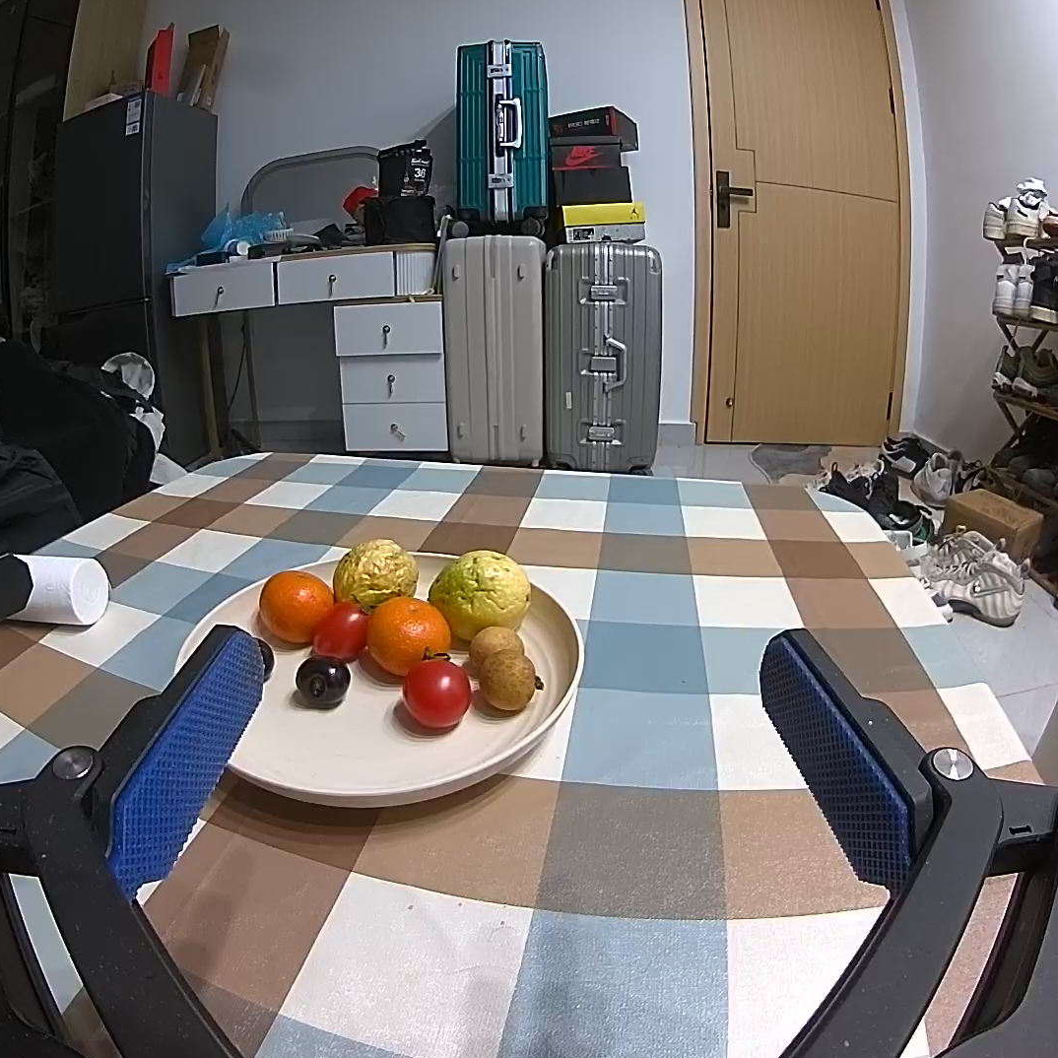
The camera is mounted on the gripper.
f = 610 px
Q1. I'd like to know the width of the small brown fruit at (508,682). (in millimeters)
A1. Probably around 27 millimeters.

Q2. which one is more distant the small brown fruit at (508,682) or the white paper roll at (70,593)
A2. The white paper roll, by depth.

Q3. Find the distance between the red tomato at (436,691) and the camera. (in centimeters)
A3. 24.3 centimeters, roughly.

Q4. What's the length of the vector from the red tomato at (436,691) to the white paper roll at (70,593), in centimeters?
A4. Roughly 24.5 centimeters.

